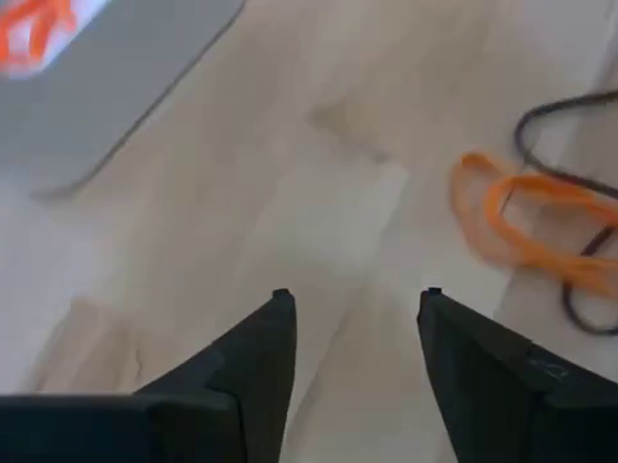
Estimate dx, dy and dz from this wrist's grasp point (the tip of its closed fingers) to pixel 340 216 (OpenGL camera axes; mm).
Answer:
(-2, 25, -39)

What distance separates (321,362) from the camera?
5.48 inches

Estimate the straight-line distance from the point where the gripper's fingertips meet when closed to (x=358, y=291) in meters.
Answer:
0.034

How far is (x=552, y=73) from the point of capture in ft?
0.501

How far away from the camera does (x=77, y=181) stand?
0.153 m

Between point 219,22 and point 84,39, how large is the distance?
2.05 inches

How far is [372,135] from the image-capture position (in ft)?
0.499

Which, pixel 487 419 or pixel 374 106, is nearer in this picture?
pixel 487 419

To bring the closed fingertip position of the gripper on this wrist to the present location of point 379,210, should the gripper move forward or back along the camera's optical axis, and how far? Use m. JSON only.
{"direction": "forward", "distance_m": 0.038}

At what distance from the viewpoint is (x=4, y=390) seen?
5.62 inches

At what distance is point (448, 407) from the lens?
8.6 cm

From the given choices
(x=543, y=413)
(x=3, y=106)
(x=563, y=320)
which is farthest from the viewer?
(x=3, y=106)

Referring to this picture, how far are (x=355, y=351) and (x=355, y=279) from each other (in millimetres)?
24

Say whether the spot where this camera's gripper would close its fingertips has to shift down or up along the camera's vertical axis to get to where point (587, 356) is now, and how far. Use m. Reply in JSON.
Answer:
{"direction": "down", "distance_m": 0.022}

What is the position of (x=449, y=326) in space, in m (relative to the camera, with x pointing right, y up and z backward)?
(0.029, -0.019, -0.084)

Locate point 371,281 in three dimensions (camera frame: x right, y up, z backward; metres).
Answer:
(0.022, -0.017, -0.143)

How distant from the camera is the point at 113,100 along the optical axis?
0.517ft

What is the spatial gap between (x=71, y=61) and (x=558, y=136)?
0.184 m

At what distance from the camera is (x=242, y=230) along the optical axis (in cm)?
14.8

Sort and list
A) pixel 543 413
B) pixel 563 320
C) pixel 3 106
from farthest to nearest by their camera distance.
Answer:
pixel 3 106, pixel 563 320, pixel 543 413

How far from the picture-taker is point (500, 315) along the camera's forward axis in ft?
0.455

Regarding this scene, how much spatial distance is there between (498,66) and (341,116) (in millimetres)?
63

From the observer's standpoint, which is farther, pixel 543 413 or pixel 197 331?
pixel 197 331

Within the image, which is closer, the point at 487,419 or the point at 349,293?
the point at 487,419

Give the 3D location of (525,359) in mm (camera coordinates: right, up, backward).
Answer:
(36, -21, -67)

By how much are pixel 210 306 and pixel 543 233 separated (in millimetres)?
119

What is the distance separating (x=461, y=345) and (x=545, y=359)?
0.016 meters
